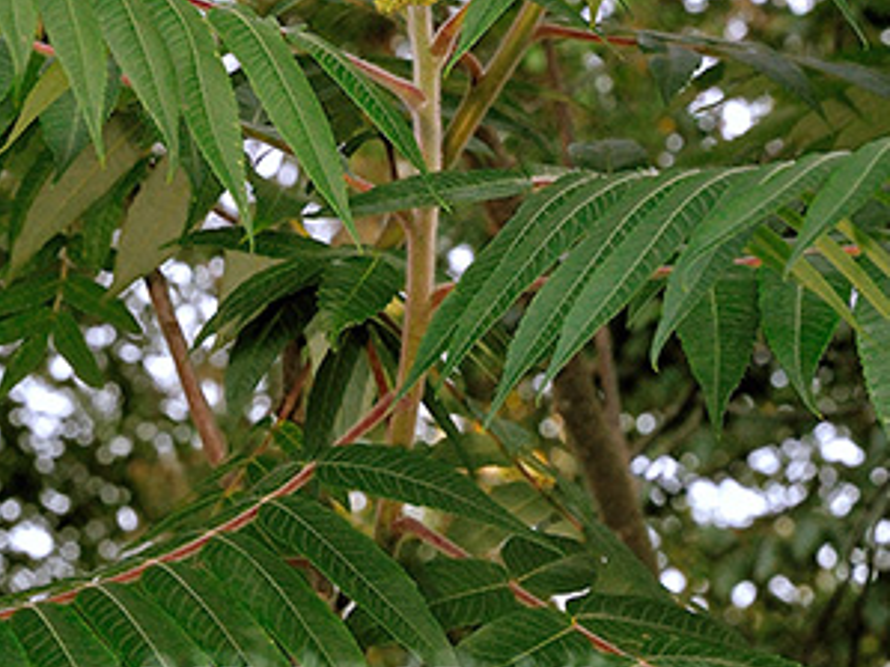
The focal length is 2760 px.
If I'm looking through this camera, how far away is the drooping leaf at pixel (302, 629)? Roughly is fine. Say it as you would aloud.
One hundred eleven centimetres.
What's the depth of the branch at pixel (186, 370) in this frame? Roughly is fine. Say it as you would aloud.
One hundred fifty-seven centimetres.
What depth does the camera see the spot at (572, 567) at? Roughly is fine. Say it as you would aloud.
One hundred twenty-five centimetres.
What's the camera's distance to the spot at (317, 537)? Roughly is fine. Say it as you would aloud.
One hundred sixteen centimetres.
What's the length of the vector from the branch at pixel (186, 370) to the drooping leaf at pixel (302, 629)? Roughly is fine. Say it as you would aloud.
Forty-seven centimetres.
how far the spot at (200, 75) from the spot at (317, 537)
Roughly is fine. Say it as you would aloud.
Twenty centimetres.
